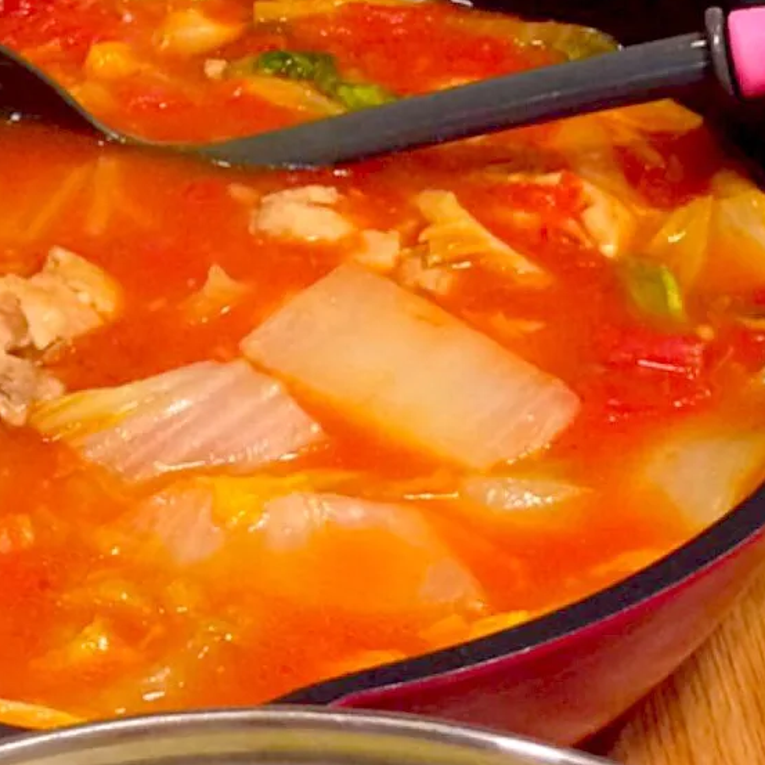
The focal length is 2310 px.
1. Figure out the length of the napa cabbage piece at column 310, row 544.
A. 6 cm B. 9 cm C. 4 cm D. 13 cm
A. 6 cm
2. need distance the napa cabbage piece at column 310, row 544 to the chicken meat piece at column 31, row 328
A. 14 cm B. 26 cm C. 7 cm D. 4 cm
C. 7 cm
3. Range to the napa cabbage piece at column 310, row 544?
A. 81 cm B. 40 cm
B. 40 cm
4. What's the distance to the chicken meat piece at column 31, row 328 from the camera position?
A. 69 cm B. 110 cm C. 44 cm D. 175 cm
C. 44 cm
